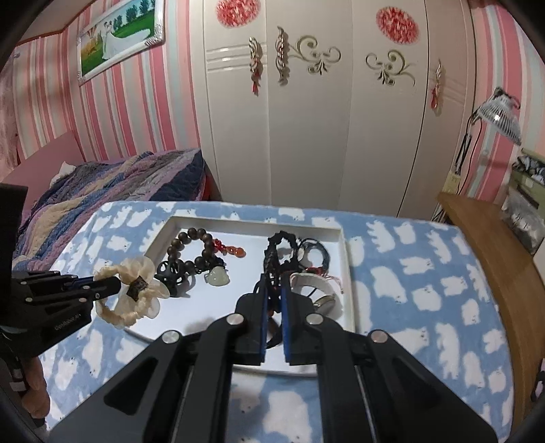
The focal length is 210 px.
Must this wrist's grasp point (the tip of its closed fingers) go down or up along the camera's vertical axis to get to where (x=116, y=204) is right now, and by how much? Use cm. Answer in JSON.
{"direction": "up", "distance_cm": 9.3}

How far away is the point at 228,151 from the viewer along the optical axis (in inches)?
43.51

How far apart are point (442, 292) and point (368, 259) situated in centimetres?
16.2

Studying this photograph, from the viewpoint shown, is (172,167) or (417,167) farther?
(172,167)

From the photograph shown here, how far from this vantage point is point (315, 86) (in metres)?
0.824

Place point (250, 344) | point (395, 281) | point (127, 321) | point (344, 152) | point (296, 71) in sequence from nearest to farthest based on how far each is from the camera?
point (250, 344) → point (127, 321) → point (395, 281) → point (296, 71) → point (344, 152)

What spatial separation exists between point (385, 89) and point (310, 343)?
3.626 feet

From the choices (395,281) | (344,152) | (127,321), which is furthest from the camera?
(344,152)

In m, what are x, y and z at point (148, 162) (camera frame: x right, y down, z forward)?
(-0.878, -0.437, 1.244)

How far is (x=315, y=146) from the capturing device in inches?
40.26

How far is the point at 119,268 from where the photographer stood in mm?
149

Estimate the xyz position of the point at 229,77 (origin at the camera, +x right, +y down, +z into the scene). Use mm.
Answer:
(-218, -728, 839)

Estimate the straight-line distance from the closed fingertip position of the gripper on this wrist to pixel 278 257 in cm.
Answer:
22.3

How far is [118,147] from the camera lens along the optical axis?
5.518 feet

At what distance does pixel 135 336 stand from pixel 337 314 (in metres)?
0.301

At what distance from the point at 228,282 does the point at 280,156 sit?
90.7 centimetres

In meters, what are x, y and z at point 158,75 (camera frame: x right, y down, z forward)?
(-0.941, -1.213, 1.197)

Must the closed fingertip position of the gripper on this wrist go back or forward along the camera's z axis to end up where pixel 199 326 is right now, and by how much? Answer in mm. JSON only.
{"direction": "forward", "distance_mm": 125}

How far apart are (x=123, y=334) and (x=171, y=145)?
5.865ft

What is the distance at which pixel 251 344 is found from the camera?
68 mm

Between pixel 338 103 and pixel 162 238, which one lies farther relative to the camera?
pixel 338 103

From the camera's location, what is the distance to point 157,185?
3.266ft

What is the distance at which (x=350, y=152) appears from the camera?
3.312ft

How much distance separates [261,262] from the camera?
1.131ft

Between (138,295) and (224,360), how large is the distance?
14.9 centimetres

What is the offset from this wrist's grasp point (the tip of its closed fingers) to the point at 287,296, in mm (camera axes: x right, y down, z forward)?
(6, -1, -32)

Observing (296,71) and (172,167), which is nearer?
(296,71)
